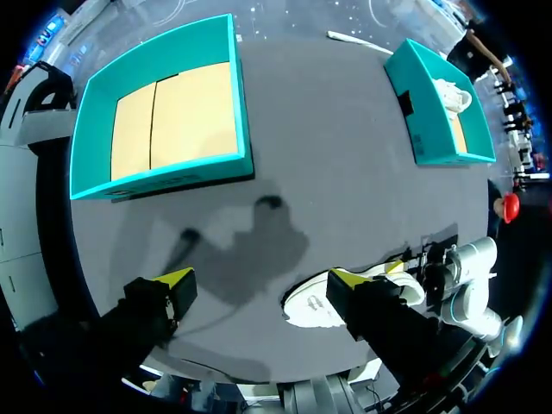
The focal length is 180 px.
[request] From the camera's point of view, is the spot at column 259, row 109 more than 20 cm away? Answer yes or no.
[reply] yes
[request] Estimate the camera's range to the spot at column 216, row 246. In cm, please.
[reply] 34.4 cm
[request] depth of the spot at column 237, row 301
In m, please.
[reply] 0.349 m
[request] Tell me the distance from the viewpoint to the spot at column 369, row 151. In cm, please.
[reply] 33.6 cm
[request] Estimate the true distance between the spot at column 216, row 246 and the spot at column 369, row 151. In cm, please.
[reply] 37.3 cm
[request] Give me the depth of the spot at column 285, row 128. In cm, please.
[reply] 33.4 cm
